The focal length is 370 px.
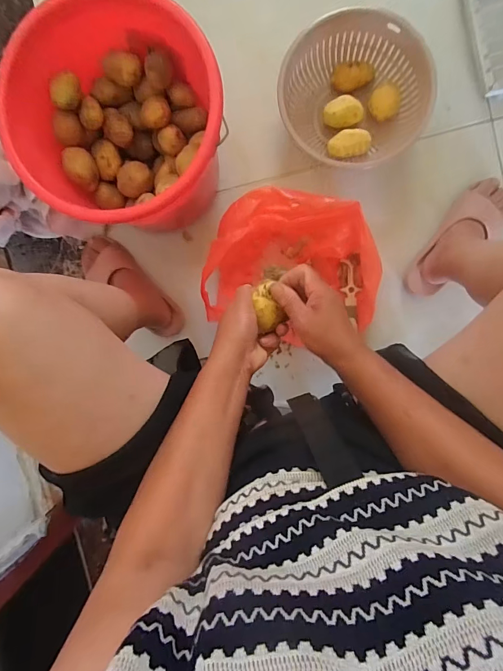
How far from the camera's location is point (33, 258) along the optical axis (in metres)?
0.760

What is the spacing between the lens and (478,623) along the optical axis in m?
0.193

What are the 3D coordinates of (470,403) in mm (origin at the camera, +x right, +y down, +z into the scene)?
(209, 65, 355)

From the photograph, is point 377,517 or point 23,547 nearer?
point 377,517

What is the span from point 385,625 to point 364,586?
1.05 inches

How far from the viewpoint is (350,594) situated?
8.76 inches

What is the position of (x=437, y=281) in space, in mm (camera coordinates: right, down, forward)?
(338, -99, 677)

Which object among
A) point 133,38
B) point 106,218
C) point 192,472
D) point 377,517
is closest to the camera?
point 377,517

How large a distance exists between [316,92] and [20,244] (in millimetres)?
648

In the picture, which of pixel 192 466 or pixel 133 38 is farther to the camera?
pixel 133 38

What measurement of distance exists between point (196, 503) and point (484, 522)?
0.760ft

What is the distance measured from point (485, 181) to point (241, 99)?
509 millimetres

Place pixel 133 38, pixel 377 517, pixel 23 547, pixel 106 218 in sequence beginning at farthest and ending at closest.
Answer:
pixel 23 547, pixel 133 38, pixel 106 218, pixel 377 517

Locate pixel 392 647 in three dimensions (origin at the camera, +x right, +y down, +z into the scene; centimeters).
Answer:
(7.2, 16.0, 19.0)

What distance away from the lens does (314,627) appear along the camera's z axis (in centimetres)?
20.4

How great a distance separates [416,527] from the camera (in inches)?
10.69

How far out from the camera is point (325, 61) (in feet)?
2.219

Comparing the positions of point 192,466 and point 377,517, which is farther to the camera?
point 192,466

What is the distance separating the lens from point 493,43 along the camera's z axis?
2.215 ft

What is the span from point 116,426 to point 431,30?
0.892 m

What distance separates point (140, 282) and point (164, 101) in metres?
0.298

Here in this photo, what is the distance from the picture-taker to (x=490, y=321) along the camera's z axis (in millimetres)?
357

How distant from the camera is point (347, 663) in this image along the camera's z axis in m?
0.185
